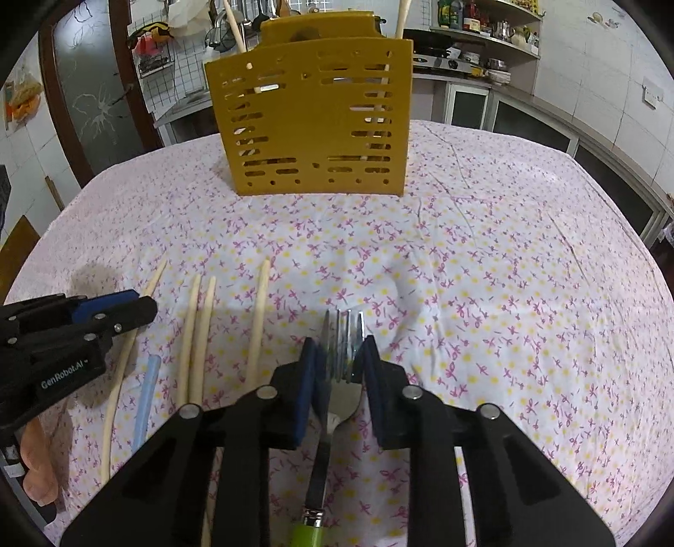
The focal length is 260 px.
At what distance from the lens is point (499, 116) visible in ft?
3.167

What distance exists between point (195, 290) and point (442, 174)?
0.771 feet

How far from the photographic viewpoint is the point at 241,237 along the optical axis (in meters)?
0.181

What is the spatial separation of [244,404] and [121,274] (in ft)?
0.636

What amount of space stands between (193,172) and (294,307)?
244mm

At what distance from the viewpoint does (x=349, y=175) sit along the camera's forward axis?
19.9 cm

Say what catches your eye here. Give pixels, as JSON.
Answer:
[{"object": "green handle", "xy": [307, 536]}]

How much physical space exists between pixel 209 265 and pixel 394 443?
0.159 metres

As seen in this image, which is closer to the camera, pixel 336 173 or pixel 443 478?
pixel 443 478

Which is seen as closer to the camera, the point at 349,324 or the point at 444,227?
the point at 349,324

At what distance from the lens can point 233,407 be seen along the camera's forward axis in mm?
66

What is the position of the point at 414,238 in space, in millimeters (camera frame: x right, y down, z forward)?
(52, -26, 170)

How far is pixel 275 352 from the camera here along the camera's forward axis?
0.126 m

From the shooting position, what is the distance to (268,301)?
5.72 inches

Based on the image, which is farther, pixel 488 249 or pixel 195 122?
pixel 195 122

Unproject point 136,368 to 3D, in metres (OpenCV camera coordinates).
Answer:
(-0.125, 0.057, 0.118)

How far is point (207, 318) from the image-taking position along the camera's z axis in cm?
13.8

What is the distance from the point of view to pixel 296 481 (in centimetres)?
8.5
